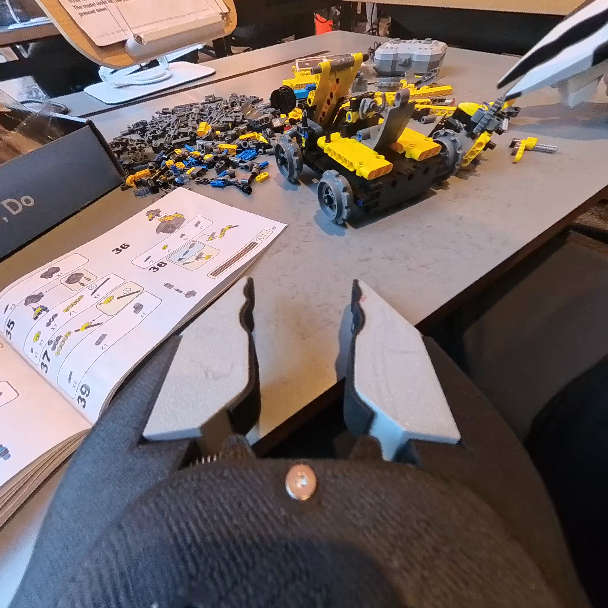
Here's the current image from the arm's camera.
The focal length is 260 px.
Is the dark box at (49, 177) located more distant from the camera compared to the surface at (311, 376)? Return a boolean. true
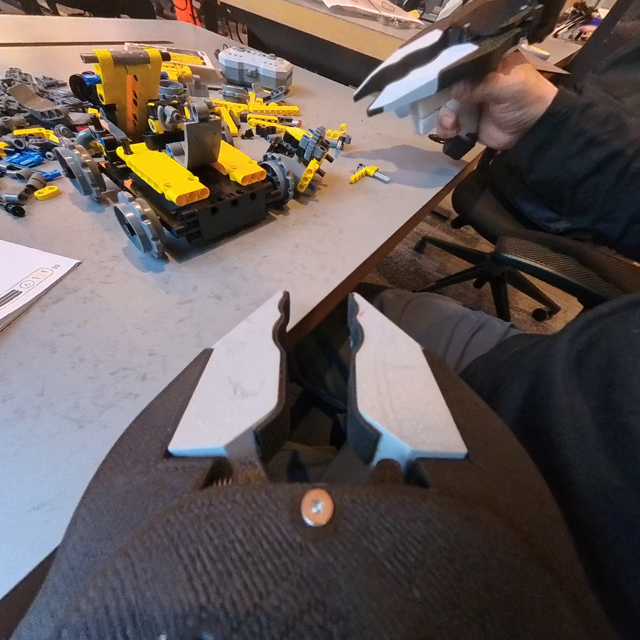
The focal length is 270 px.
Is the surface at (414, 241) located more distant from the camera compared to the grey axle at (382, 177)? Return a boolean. true
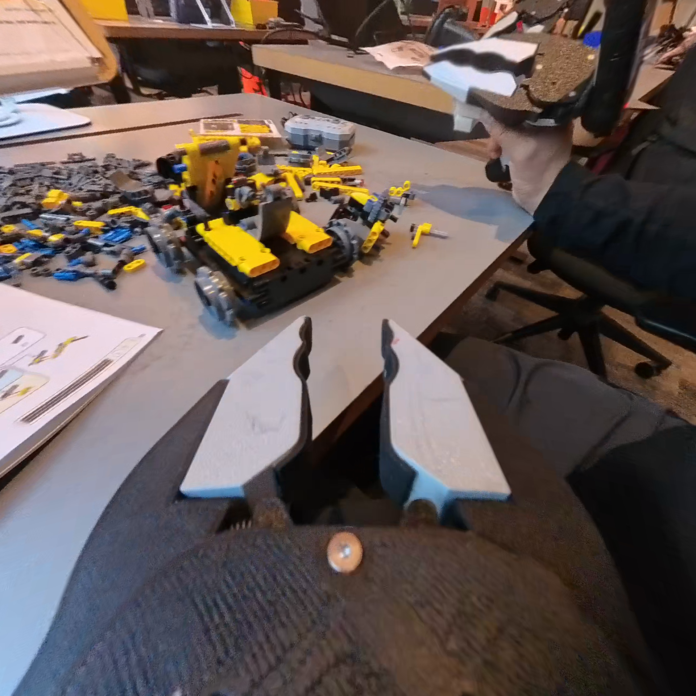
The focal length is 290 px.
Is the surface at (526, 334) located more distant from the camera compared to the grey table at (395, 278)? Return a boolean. true
